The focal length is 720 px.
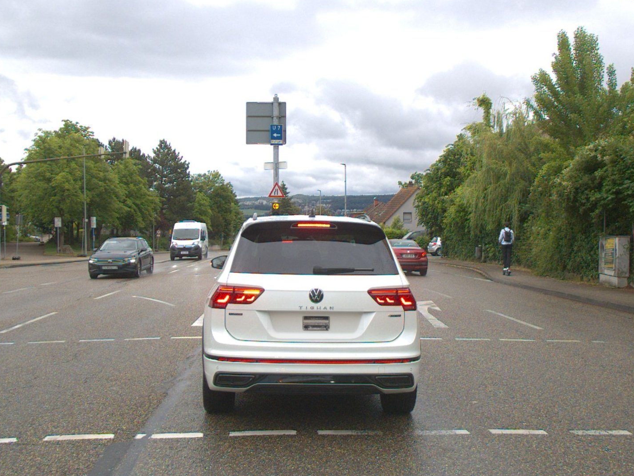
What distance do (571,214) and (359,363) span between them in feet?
61.2

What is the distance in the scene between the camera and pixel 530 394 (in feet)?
23.2

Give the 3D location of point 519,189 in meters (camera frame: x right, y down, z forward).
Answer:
(8.91, -2.03, 31.54)

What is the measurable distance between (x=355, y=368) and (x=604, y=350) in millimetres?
6040

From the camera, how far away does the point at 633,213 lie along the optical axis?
19590mm

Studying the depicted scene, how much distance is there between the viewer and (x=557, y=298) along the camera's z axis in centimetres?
1868

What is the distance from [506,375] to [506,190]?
26.3 metres

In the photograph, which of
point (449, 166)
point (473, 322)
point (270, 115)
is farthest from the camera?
point (449, 166)

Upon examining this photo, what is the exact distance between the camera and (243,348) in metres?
5.33

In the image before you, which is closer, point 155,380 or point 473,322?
point 155,380

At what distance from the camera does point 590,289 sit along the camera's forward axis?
65.2 feet

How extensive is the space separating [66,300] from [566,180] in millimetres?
14344

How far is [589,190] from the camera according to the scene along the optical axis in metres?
20.5

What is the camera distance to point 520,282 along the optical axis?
23.5 metres

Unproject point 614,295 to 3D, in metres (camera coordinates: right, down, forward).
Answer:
(7.57, 1.38, 18.33)

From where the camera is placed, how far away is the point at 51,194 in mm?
58365

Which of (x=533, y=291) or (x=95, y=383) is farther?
(x=533, y=291)

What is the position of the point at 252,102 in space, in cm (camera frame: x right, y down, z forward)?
(-323, -643, 3550)

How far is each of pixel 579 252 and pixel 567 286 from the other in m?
3.00

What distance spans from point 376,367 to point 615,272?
17508 millimetres

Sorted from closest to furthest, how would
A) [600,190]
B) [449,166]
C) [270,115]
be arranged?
[600,190], [270,115], [449,166]

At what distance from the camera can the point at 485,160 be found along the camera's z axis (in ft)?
109

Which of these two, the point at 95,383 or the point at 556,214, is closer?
the point at 95,383
